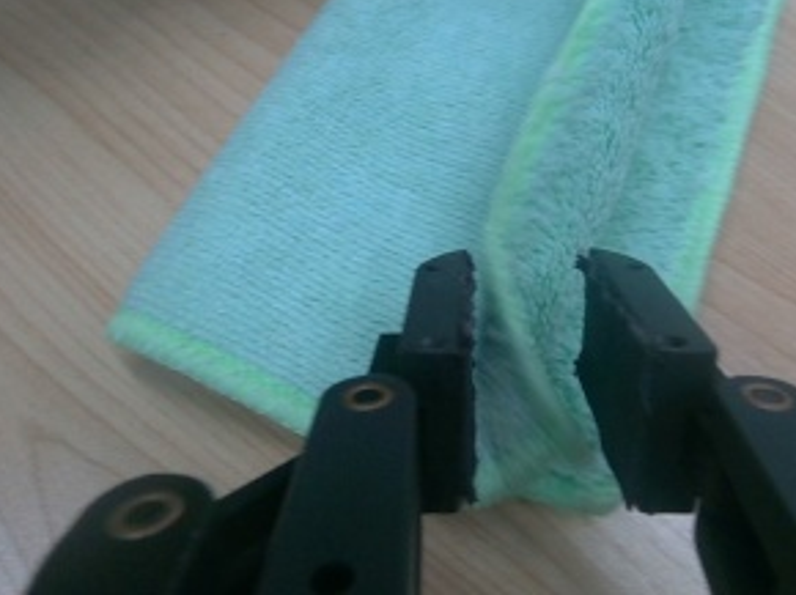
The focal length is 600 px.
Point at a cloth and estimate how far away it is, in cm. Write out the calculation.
Pixel: (421, 143)
Opposite edges: (273, 78), (713, 249)
Apparent span = sqrt((713 - 273)^2 + (249 - 78)^2) = 472 px
Actual span ≈ 12.7 cm
Depth = focal length * actual span / apparent span = 600 * 12.7 / 472 = 16.1 cm
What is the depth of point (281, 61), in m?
0.176
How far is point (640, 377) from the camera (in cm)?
7.4
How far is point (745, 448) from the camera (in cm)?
6.0
